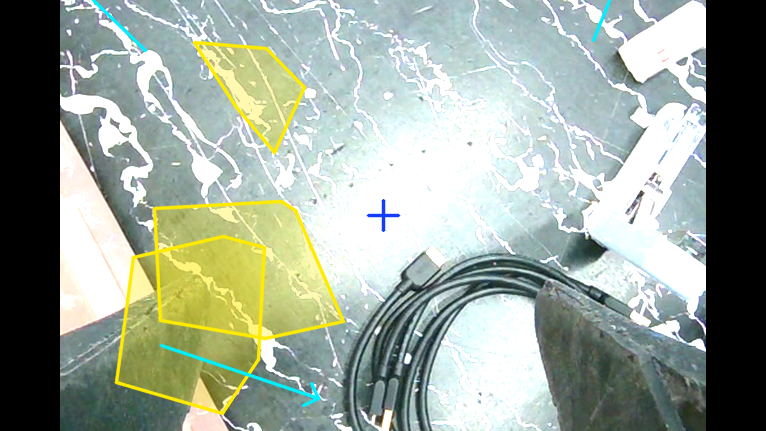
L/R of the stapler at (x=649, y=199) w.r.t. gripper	Right
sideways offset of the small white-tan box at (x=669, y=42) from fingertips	18.4 centimetres to the right
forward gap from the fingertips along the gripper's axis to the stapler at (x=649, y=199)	13.1 centimetres
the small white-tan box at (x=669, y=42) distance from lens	34.0 centimetres
